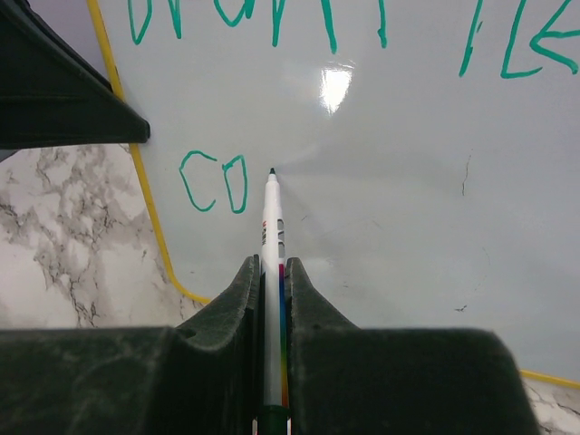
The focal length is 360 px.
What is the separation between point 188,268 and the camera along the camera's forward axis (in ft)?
0.898

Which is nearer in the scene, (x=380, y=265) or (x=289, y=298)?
(x=289, y=298)

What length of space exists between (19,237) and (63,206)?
56mm

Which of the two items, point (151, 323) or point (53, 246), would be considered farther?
point (53, 246)

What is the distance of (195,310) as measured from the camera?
313mm

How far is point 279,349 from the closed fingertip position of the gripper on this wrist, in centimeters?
5.0

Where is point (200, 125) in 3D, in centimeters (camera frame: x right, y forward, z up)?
(-5.2, 19.8, 5.3)

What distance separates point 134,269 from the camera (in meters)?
0.344

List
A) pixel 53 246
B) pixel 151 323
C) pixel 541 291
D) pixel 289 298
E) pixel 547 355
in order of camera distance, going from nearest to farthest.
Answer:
pixel 289 298 < pixel 541 291 < pixel 547 355 < pixel 151 323 < pixel 53 246

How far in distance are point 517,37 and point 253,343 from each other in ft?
0.493

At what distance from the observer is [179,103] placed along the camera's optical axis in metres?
0.194

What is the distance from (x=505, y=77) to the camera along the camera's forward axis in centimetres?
14.7

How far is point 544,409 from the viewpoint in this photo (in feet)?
0.781

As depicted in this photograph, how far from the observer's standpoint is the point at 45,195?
413mm

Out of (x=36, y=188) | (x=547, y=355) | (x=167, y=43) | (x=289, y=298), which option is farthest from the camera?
(x=36, y=188)

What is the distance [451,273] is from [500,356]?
7.64 inches

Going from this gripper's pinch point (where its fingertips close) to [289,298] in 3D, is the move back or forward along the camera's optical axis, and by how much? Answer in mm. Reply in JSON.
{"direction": "back", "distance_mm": 47}

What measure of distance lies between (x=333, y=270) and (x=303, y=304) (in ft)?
0.465

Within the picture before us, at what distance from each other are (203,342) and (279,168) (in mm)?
143

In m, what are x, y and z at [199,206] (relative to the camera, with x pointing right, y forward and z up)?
(-0.061, 0.234, 0.009)

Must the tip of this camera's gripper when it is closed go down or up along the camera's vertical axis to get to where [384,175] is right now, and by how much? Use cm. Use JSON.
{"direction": "up", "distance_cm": 4.3}

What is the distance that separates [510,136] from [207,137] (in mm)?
153

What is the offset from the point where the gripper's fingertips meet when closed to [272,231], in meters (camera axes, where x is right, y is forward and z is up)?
(-0.003, 0.008, 0.014)

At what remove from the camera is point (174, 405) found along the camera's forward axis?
4.2 centimetres

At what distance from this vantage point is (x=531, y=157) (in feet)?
0.533

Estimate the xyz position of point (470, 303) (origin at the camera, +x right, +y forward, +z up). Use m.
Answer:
(0.111, 0.220, -0.052)

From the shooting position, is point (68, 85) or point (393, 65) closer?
point (393, 65)
